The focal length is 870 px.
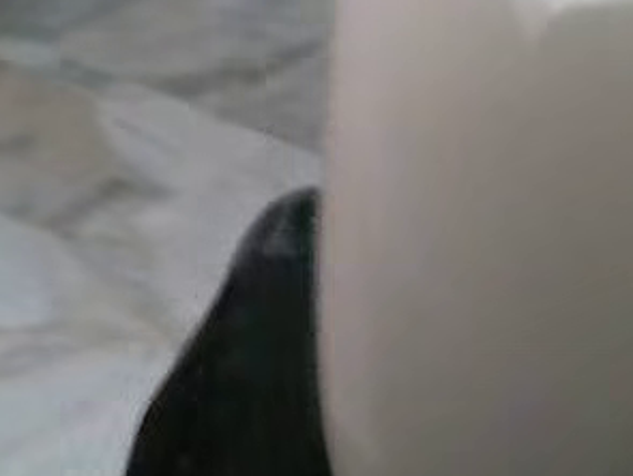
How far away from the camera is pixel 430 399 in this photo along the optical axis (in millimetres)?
66

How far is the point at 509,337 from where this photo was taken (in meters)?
0.061

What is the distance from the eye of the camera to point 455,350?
0.063 metres

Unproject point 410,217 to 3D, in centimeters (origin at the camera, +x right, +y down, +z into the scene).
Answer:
(0.7, -0.1, 6.1)

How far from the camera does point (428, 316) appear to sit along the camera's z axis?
0.207 ft

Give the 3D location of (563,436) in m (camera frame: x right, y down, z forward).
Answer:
(0.018, 0.015, 0.065)

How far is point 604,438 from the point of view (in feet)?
0.213

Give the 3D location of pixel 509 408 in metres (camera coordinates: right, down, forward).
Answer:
(0.014, 0.013, 0.064)

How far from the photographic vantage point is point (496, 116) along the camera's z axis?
5.4 centimetres

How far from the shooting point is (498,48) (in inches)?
2.07

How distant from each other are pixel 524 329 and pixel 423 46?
0.021m

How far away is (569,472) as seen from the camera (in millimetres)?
67

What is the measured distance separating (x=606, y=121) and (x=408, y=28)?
0.045 feet

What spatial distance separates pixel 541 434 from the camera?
65 mm
